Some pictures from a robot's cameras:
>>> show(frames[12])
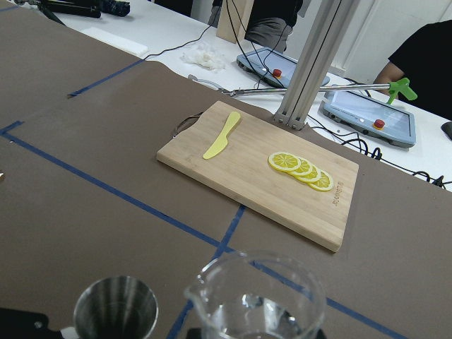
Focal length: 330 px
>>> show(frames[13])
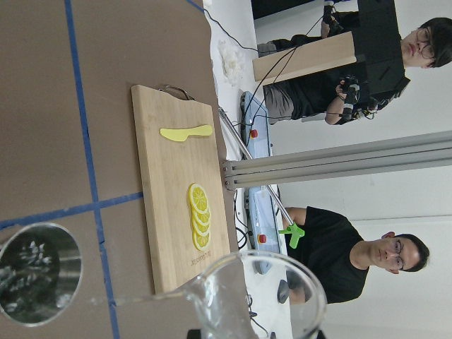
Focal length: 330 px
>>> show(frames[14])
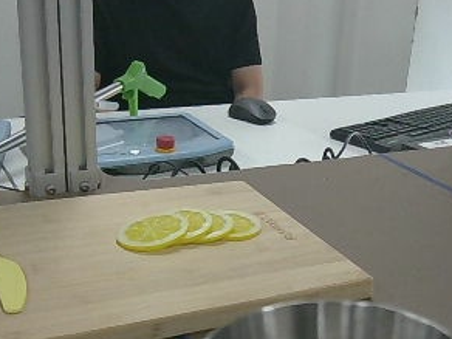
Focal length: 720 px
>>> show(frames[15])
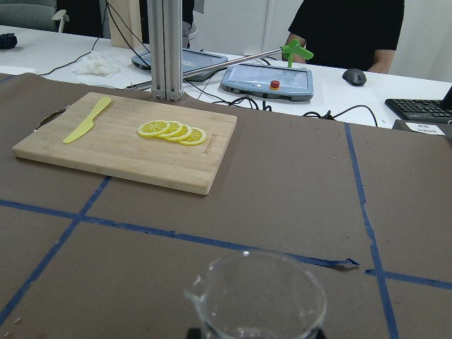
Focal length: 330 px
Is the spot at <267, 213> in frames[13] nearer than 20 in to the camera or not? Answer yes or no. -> no
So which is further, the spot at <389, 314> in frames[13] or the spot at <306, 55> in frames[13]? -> Ranking the spot at <389, 314> in frames[13] and the spot at <306, 55> in frames[13] by depth, the farther comes out as the spot at <389, 314> in frames[13].
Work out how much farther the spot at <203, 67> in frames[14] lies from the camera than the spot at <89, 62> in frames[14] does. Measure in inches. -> Along the optical axis, the spot at <203, 67> in frames[14] is offset behind the spot at <89, 62> in frames[14] by 45.3 in.
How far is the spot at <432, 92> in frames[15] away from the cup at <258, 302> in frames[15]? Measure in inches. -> Between the spot at <432, 92> in frames[15] and the cup at <258, 302> in frames[15], the distance is 50.0 in.
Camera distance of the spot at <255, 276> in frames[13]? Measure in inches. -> Looking through the camera, the spot at <255, 276> in frames[13] is about 6.6 in away.
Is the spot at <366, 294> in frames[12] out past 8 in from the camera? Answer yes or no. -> yes
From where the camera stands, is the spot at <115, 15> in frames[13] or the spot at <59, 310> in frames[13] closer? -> Checking the spot at <115, 15> in frames[13] against the spot at <59, 310> in frames[13], the one with less depth is the spot at <59, 310> in frames[13].
